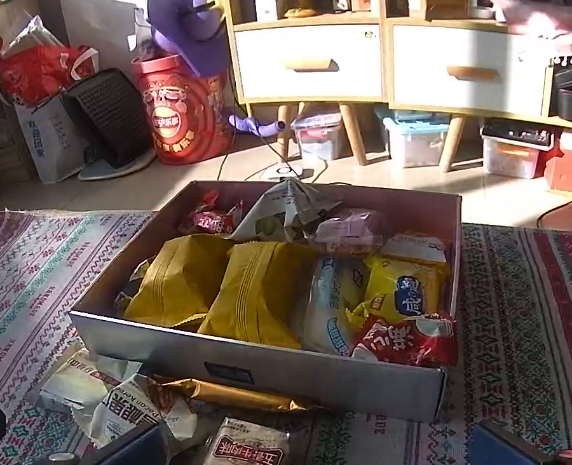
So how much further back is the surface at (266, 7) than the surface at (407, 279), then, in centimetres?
approx. 78.3 centimetres
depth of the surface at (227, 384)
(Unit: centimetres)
approx. 27.3 centimetres
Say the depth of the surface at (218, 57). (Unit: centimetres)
approx. 125.4 centimetres
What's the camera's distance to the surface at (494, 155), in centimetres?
approx. 111.1 centimetres
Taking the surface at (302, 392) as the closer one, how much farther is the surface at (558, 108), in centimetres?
approx. 70.9 centimetres
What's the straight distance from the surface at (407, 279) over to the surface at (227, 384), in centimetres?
approx. 12.9 centimetres
